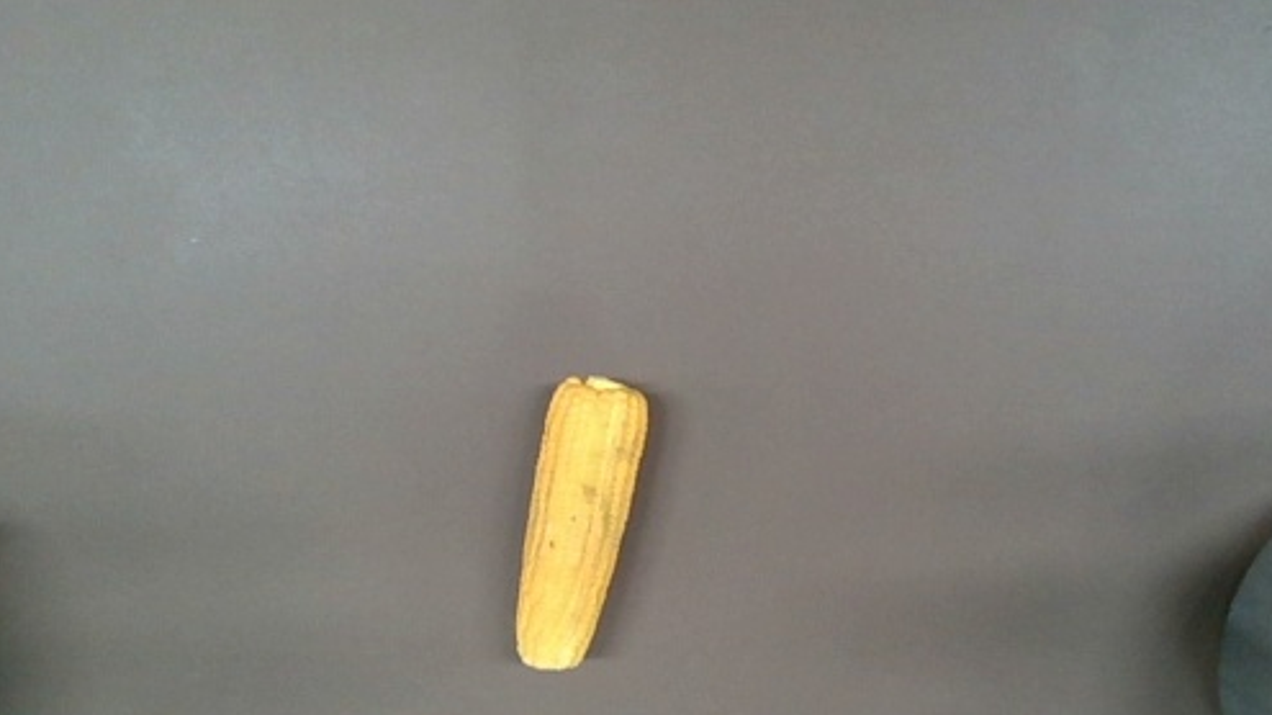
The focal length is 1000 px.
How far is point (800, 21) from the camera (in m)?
0.50
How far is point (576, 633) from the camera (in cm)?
51.9
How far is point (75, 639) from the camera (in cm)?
56.9
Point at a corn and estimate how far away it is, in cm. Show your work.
Pixel: (592, 453)
Opposite edges: (550, 670), (604, 380)
Size in the image = √((604 - 550)² + (670 - 380)²) = 295 px
Real size ≈ 15.6 cm
Distance = focal length · real size / size in the image = 1000 · 15.6 / 295 = 52.9 cm
